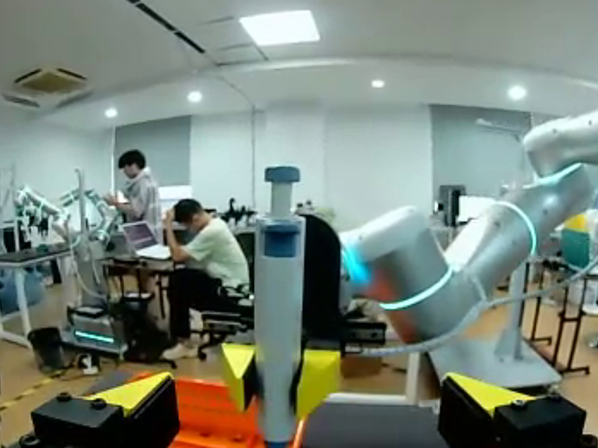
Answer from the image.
Input: Is the spot at (258, 52) more distant from the camera than 600 centimeters?
[A] No
[B] Yes
Output: A
Input: The spot at (255, 151) to the spot at (258, 52), how far?
[A] 404 centimeters
[B] 218 centimeters
Output: B
Input: Of the two, the spot at (442, 356) and the spot at (134, 326), which one is farther back?
[A] the spot at (134, 326)
[B] the spot at (442, 356)
Output: A
